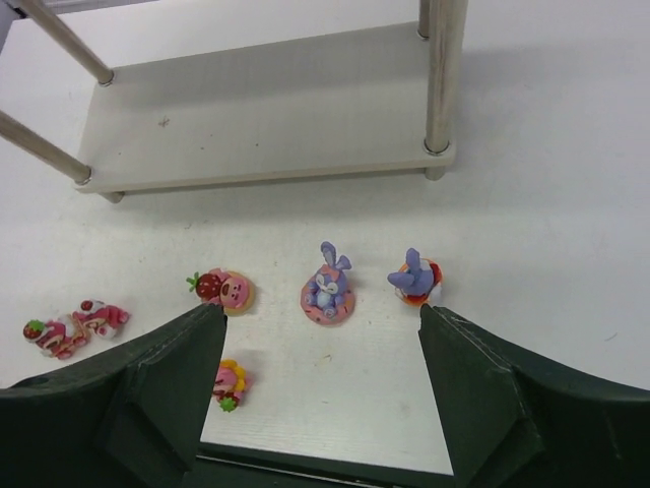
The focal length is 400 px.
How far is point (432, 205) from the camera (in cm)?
48.7
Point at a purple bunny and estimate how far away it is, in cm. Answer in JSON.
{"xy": [328, 285], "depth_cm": 43.7}
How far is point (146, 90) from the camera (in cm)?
55.7
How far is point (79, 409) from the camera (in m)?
0.061
